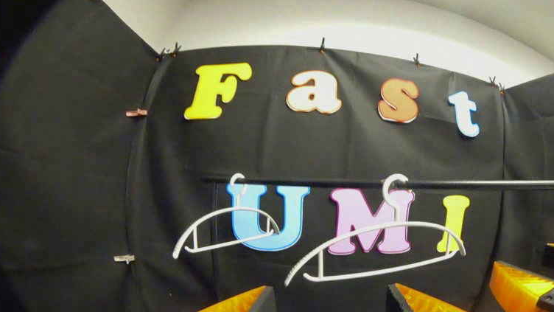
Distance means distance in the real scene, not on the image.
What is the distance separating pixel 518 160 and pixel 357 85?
2.649ft

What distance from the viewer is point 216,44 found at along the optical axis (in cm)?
115.4

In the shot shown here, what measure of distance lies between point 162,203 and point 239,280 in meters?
0.503

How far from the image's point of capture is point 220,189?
0.922 metres

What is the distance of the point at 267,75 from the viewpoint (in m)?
0.986

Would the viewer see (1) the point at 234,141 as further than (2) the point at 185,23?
No

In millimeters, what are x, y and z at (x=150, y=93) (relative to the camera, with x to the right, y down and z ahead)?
(-656, -366, 1040)

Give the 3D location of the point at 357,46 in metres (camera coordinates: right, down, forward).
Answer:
(0.385, -0.677, 1.079)

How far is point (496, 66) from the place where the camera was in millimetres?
877

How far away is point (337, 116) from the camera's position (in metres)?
0.912

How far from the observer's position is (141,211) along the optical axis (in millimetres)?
947

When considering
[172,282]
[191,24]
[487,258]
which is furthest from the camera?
[191,24]

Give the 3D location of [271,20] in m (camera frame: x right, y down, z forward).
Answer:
(-0.085, -0.887, 1.161)

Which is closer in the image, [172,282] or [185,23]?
[172,282]

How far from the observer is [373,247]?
762 mm

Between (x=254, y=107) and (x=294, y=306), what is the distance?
96.3 centimetres

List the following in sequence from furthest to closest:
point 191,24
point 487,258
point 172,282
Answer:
1. point 191,24
2. point 172,282
3. point 487,258

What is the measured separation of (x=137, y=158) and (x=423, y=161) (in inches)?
49.03

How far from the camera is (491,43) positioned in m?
0.897

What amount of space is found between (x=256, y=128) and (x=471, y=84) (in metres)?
0.999

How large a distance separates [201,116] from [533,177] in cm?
147.0

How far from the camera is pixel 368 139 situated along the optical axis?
2.777ft
